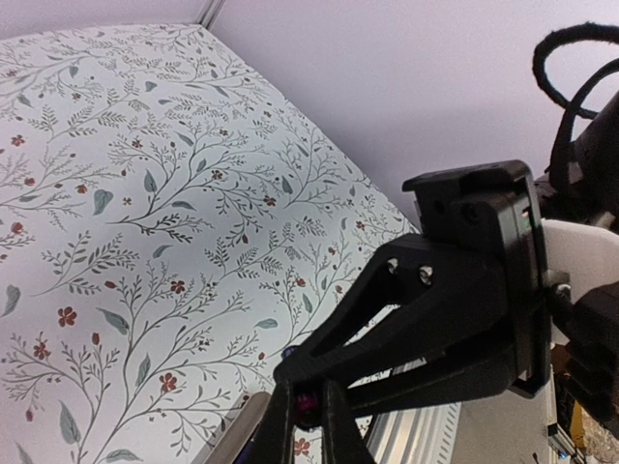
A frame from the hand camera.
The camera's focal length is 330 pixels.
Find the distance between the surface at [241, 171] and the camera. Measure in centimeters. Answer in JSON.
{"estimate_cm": 42.2}
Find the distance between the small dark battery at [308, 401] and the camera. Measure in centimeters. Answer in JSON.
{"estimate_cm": 9.4}
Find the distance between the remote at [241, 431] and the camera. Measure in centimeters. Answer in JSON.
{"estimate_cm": 21.7}
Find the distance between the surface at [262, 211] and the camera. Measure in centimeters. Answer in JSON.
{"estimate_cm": 40.3}
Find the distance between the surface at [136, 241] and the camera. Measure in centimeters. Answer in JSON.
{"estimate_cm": 28.0}
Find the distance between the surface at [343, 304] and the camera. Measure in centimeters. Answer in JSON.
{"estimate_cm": 12.7}
